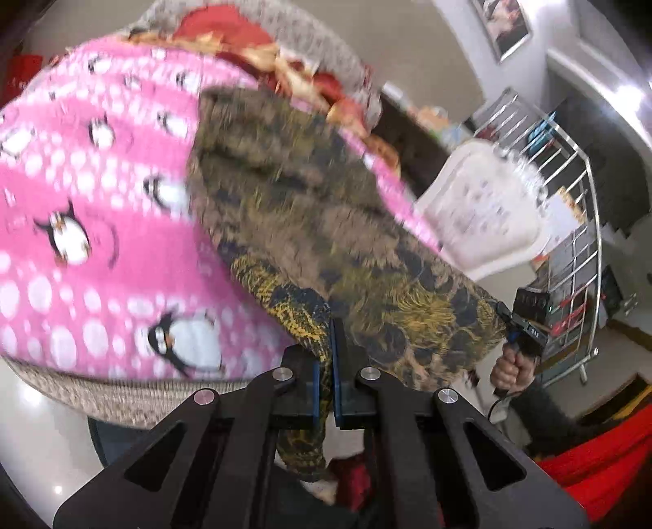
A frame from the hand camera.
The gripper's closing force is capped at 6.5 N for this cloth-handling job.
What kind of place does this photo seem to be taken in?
It looks like an indoor room in a home, with a shiny pale floor.

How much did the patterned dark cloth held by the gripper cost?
Can't tell from the photo.

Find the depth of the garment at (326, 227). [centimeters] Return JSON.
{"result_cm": 31.6}

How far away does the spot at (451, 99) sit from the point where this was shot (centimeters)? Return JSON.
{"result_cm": 161.4}

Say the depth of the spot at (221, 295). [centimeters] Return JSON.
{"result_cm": 18.3}

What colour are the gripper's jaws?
The gripper's jaws are black.

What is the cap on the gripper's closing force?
The closing force is capped at 6.5 N.

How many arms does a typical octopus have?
Eight arms.

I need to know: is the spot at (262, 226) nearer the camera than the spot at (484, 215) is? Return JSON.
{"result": true}

